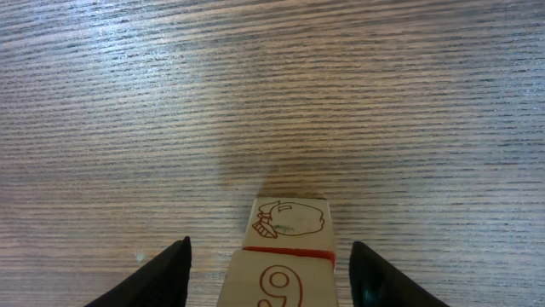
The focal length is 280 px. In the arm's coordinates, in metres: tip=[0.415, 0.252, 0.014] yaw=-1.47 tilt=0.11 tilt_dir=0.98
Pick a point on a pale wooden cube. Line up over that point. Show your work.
Pale wooden cube: at (271, 280)
Going straight down, the gripper lands at: (274, 215)
Offset right in the picture ≈ 0.002 m
Offset up in the picture ≈ 0.009 m, ignoring height (the point only appears below the landing spot because of the viewpoint)
Picture right, in the arm's axes = (cos(yaw), sin(yaw)) = (cos(-1.47), sin(-1.47)) = (0.101, -0.995)
Picture up, in the arm's axes = (-sin(yaw), cos(yaw)) = (0.995, 0.101)
Move = offset right × picture right + offset up × picture up = 0.002 × (0.101, -0.995) + 0.009 × (0.995, 0.101) = (0.009, -0.001) m
Goal = tip + move = (0.415, 0.252) + (0.009, -0.001) = (0.424, 0.251) m
Distance to move = √(0.009² + (-0.001)²) = 0.009 m
Lined up already (within 0.02 m)? 0.009 < 0.02, so yes
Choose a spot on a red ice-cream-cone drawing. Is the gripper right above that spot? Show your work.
Red ice-cream-cone drawing: at (288, 218)
Going straight down, the gripper lands at: (274, 215)
Offset right in the picture ≈ 0.006 m
Offset up in the picture ≈ 0.009 m
Picture right, in the arm's axes = (cos(yaw), sin(yaw)) = (cos(-1.47), sin(-1.47)) = (0.101, -0.995)
Picture up, in the arm's axes = (-sin(yaw), cos(yaw)) = (0.995, 0.101)
Move = offset right × picture right + offset up × picture up = 0.006 × (0.101, -0.995) + 0.009 × (0.995, 0.101) = (0.010, -0.005) m
Goal = tip + move = (0.415, 0.252) + (0.010, -0.005) = (0.425, 0.247) m
Distance to move = √(0.010² + (-0.005)²) = 0.011 m
Lined up (within 0.02 m)? 0.011 < 0.02, so yes
